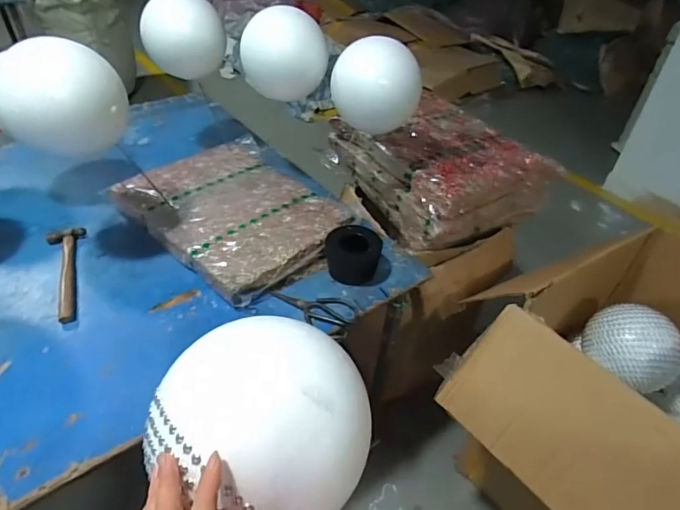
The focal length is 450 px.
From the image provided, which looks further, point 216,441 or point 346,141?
point 346,141

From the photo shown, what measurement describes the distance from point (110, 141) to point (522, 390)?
0.898 metres

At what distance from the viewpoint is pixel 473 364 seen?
0.883 meters

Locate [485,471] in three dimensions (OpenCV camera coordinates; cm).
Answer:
(41.8, 62.2, 127.5)

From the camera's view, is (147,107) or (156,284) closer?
(156,284)

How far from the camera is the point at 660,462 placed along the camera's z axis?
0.718 meters

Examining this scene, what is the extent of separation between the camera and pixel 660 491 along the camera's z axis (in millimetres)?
715

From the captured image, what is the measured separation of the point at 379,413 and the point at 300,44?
1098 mm

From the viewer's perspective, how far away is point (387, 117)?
1.007 meters

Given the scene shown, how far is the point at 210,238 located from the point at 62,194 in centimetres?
52.0

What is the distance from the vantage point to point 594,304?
1.258m

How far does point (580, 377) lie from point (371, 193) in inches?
27.83

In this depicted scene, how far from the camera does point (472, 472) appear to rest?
1.346 m

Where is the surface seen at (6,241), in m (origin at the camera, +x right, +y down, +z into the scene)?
(-0.752, -0.031, 1.035)

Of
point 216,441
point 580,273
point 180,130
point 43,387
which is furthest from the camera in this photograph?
point 180,130

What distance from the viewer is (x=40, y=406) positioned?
0.722 m

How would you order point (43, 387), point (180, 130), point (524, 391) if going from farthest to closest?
point (180, 130) > point (524, 391) > point (43, 387)

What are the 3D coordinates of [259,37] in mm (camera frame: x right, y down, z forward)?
(-174, -475, 982)

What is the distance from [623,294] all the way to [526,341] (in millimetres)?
668

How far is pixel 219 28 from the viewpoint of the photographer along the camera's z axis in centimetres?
116.2

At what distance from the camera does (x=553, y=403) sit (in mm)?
818

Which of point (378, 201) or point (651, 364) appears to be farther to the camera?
point (378, 201)

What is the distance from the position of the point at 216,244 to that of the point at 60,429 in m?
0.416
